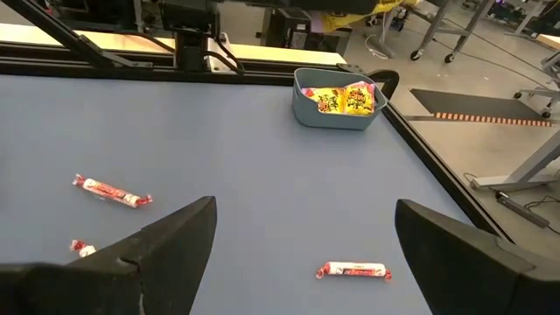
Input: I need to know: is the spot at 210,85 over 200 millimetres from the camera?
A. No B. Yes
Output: B
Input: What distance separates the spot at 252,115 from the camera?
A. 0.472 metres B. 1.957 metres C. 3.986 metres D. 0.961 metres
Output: A
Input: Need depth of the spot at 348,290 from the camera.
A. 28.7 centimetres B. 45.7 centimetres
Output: A
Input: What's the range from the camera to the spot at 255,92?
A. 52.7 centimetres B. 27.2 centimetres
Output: A
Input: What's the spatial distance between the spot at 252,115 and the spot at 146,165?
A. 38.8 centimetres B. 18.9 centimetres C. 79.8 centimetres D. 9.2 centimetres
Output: B
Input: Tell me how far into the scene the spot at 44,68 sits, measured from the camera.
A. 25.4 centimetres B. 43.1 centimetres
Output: B
